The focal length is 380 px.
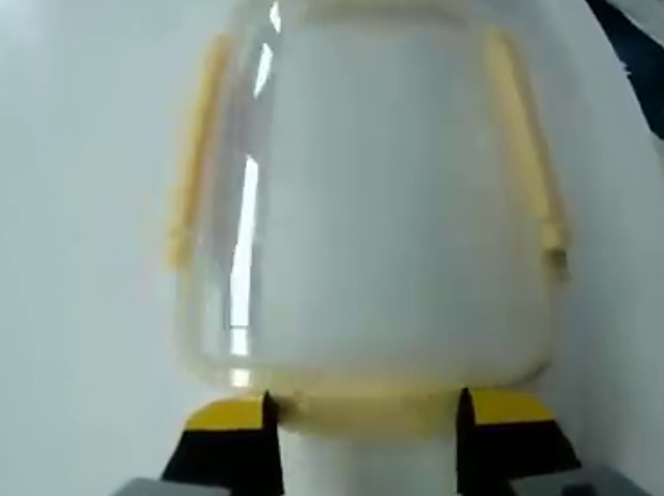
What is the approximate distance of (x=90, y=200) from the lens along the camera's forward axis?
176 millimetres

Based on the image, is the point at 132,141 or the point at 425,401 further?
the point at 132,141

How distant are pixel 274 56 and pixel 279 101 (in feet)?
0.110

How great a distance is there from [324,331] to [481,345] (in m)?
0.064

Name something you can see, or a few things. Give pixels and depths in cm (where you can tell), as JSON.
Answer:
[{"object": "box", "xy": [371, 189], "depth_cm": 16.5}, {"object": "white counter", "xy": [11, 306]}]

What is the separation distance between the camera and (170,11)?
21.4cm

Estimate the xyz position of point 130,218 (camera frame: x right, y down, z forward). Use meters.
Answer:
(-0.102, -0.013, 0.171)

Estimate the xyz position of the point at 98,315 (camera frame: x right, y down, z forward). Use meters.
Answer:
(-0.115, 0.035, 0.159)

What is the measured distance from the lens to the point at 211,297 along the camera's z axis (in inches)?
6.19

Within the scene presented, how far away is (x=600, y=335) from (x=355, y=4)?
22.4cm

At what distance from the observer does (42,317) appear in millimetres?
161

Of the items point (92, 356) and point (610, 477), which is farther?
point (92, 356)

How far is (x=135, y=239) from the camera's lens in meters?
0.168

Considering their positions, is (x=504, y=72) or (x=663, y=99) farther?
(x=663, y=99)

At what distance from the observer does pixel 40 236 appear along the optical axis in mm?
173

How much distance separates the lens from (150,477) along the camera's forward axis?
0.451 ft

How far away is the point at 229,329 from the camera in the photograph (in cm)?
15.3

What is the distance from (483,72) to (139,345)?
0.221 m
